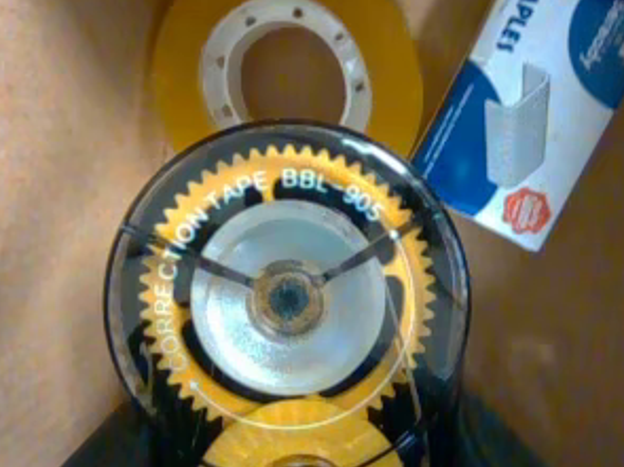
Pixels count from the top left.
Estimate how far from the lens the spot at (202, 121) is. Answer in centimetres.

14.3

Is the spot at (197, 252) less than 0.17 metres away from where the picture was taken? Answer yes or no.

Yes

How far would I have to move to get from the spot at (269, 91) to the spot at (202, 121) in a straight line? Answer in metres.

0.016

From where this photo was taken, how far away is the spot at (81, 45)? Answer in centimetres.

11.5

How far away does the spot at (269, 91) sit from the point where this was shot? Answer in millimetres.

145

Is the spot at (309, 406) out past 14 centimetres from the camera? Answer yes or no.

No

